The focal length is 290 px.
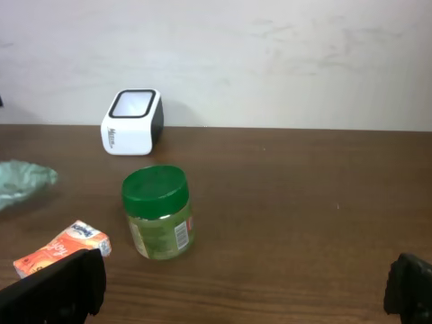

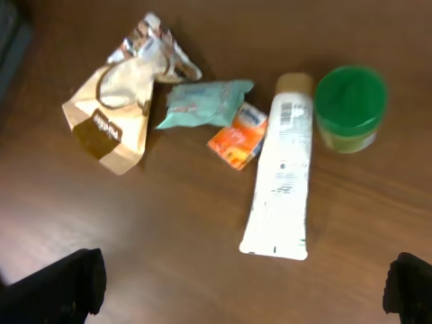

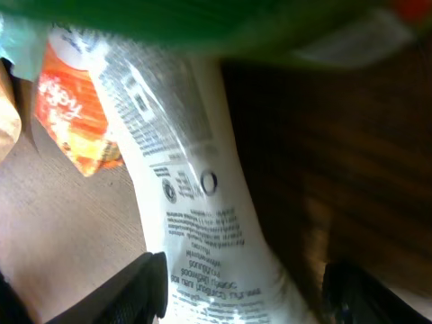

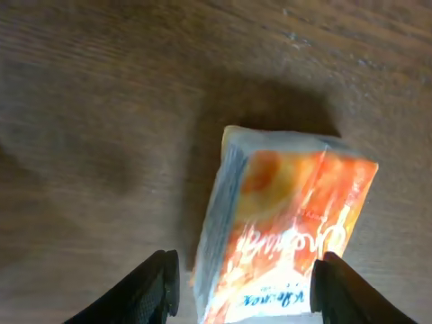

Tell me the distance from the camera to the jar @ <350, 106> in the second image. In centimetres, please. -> 26.6
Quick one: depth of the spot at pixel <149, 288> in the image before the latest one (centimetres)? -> 8.5
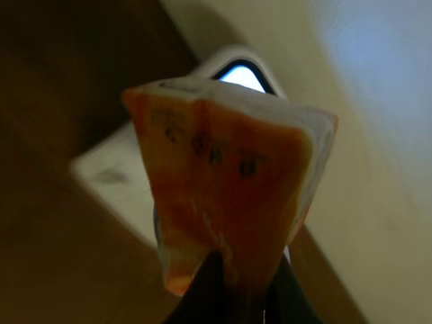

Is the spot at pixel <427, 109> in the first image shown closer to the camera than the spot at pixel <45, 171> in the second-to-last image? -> No.
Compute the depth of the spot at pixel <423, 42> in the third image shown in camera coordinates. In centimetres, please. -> 7.1
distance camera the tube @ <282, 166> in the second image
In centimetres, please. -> 32.3
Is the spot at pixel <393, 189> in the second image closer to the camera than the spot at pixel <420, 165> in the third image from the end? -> No.
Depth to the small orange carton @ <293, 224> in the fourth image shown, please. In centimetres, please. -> 9.6
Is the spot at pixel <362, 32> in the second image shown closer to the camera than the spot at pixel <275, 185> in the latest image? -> No.
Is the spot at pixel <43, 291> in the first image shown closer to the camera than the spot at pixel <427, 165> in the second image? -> Yes.
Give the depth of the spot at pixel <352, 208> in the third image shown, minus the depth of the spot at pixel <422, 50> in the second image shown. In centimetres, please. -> -24.1
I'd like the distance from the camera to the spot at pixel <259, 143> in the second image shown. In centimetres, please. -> 36.0
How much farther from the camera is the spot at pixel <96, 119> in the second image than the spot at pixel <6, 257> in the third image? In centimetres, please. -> 7.7
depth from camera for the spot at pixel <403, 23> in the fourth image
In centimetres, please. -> 10.1
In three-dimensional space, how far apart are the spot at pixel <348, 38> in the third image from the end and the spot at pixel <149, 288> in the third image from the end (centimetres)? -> 9.0
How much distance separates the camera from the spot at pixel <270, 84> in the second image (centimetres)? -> 40.2
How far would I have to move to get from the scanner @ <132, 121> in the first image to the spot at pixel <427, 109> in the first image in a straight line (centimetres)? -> 56.4
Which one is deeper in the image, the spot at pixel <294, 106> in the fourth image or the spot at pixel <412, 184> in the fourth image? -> spot at pixel <412, 184> in the fourth image
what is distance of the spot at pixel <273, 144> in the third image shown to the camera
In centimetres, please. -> 10.6
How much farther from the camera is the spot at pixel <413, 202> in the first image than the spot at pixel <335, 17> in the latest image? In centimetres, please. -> 19.9
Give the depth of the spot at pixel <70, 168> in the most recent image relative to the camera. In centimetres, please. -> 20.0
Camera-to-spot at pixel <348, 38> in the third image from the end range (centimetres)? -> 7.9
